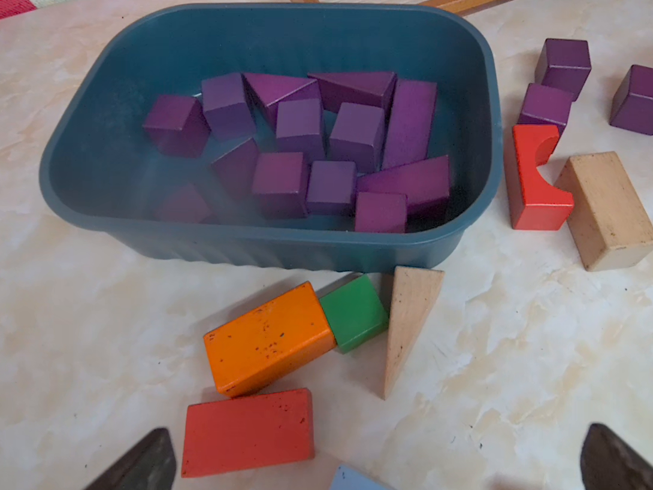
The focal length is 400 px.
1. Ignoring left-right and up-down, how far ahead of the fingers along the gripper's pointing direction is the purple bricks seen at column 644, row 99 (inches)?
8.0 in
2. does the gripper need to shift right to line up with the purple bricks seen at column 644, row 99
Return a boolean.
true
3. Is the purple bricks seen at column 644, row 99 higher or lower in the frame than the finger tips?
higher
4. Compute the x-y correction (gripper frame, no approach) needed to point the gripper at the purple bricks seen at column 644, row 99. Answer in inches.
right 7.0 in, up 1.3 in
